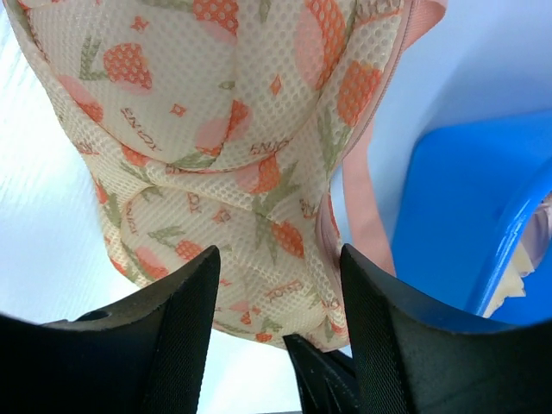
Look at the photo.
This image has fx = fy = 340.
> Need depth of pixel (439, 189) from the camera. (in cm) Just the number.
27.8
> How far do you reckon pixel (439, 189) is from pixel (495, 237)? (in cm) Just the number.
7.0
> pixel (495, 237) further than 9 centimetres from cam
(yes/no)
Yes.
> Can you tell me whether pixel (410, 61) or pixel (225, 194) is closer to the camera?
pixel (225, 194)
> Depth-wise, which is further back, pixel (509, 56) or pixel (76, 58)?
pixel (509, 56)
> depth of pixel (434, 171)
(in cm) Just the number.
28.3
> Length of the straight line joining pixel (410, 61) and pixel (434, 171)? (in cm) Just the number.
9.0
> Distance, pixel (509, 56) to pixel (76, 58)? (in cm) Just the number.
33.8
